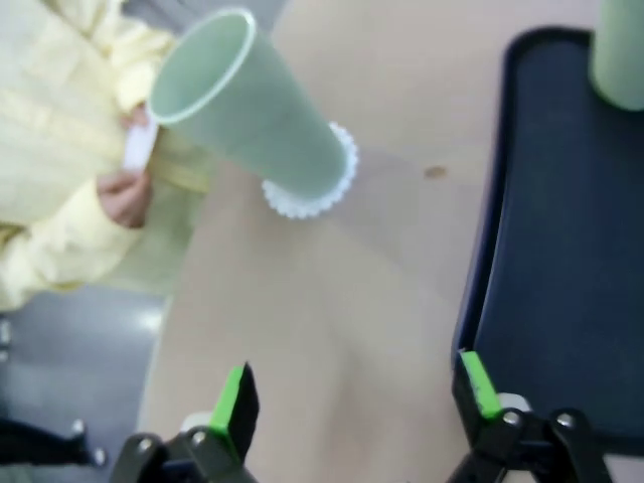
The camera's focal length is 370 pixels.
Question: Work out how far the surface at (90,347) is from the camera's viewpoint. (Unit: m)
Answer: About 1.829 meters

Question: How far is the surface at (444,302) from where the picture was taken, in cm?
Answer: About 25.3 centimeters

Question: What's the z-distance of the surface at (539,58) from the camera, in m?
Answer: About 0.254 meters

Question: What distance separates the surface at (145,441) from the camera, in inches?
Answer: About 3.5 inches

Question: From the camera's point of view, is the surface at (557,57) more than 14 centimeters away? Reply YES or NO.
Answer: YES

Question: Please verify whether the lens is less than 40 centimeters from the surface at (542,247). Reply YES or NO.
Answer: YES

